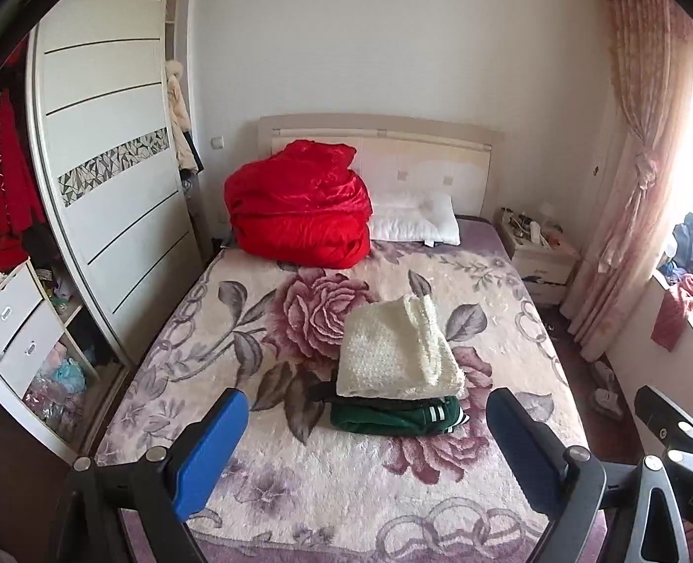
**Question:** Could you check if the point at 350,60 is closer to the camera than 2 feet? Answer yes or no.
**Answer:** No.

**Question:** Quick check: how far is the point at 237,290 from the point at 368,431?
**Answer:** 3.0 feet

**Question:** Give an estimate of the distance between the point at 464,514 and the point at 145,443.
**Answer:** approx 3.3 feet

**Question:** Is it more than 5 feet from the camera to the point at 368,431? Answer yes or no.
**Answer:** No.

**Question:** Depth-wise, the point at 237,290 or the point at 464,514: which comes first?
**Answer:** The point at 464,514.

